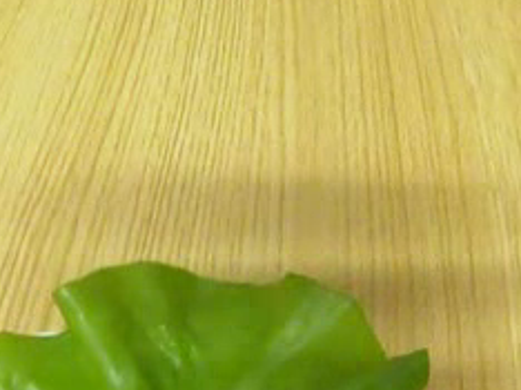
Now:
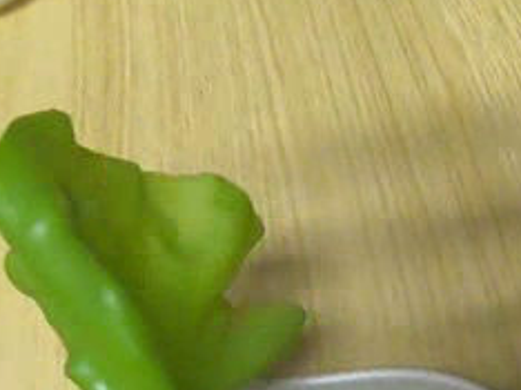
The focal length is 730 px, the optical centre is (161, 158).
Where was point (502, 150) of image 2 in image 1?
[486, 193]
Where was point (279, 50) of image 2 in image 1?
[301, 46]
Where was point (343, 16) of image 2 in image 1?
[371, 35]
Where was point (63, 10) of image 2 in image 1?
out of view
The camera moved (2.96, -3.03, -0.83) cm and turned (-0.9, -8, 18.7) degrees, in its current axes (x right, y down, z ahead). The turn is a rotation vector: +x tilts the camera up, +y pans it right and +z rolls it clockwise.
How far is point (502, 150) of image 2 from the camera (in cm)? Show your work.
Match in image 1: (486, 193)
Lens distortion: too large to triangulate
Depth ≈ 24.0 cm
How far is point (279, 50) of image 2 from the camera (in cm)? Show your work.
Match in image 1: (301, 46)
Lens distortion: too large to triangulate
Depth ≈ 30.2 cm
